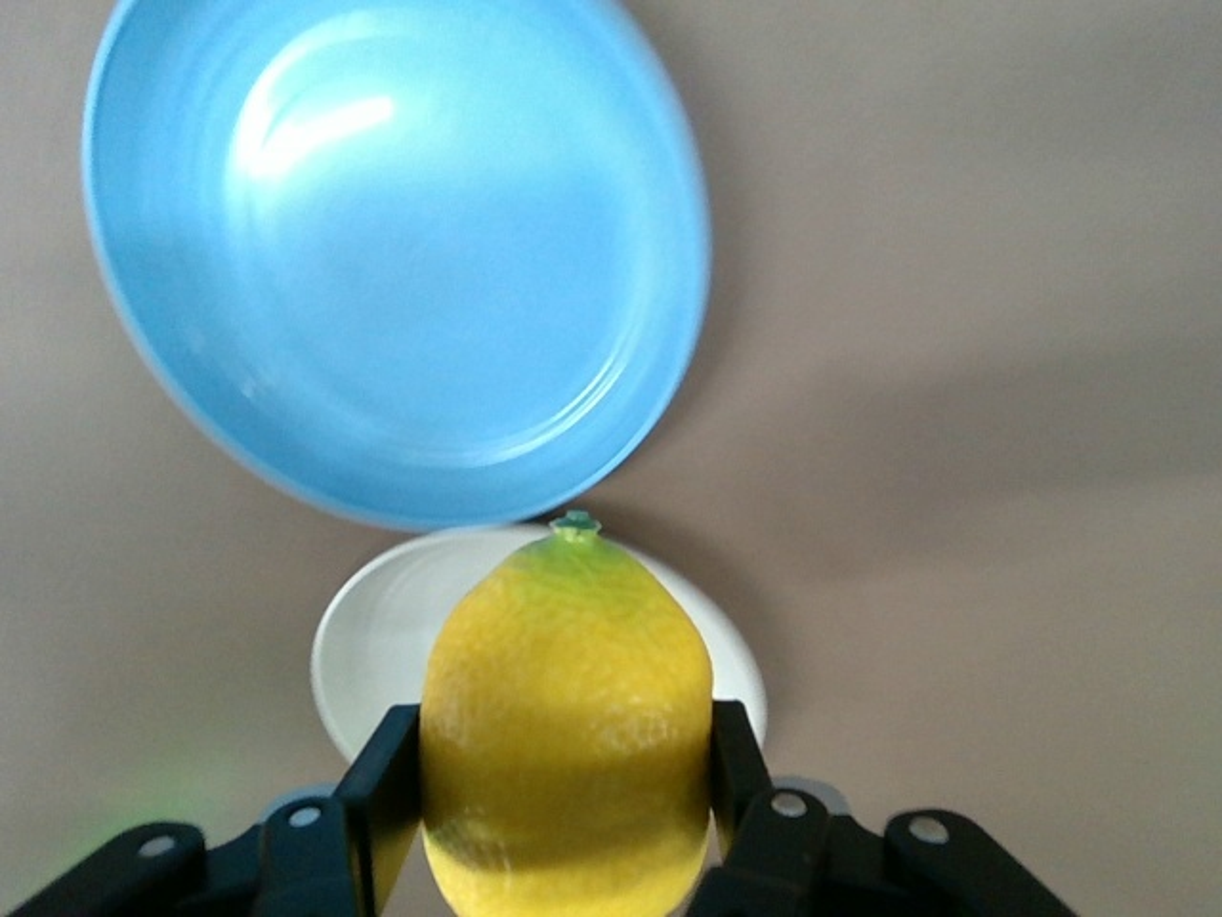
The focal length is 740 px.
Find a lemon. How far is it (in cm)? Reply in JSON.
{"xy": [566, 705], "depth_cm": 12.0}
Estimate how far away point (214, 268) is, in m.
0.25
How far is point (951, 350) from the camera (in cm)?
24.7
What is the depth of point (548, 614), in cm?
13.0
